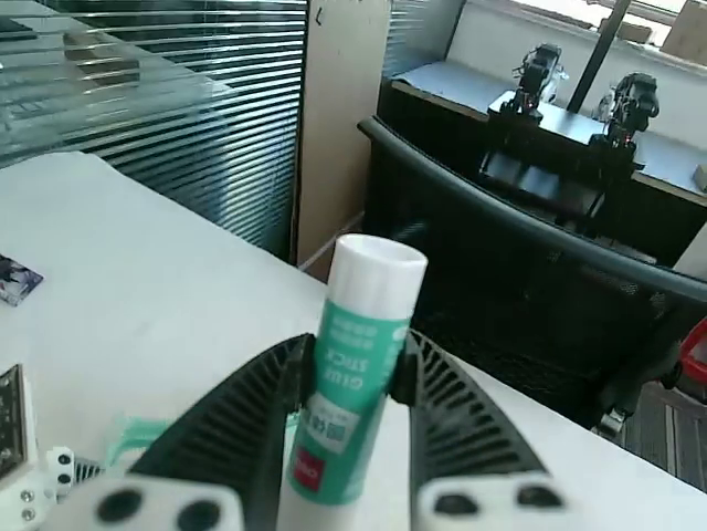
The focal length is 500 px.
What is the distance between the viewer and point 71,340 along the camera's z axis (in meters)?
0.496

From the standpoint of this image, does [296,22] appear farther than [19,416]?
Yes

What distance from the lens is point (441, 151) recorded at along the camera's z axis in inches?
63.89

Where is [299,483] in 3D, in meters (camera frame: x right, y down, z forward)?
(-0.018, 0.061, 0.141)

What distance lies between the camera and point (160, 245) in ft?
2.111

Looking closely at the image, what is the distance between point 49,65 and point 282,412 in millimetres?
809

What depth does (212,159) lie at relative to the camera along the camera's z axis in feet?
3.585

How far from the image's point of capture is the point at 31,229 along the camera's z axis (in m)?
0.607

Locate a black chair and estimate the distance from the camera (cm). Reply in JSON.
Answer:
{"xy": [497, 266], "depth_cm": 66.1}

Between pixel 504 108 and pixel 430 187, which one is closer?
pixel 430 187

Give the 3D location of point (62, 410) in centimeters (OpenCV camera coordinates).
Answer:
(-26.4, 12.6, 43.6)

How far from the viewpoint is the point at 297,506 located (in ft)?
0.464

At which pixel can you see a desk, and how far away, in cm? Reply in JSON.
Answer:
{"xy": [565, 120], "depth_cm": 128.2}

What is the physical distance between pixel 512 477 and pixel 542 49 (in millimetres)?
1201

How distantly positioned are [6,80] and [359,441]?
0.776 m

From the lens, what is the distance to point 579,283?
61.5cm

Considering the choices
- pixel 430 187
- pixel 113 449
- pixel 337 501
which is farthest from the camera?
pixel 430 187

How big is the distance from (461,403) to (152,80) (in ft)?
3.081

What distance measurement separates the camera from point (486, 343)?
760 mm
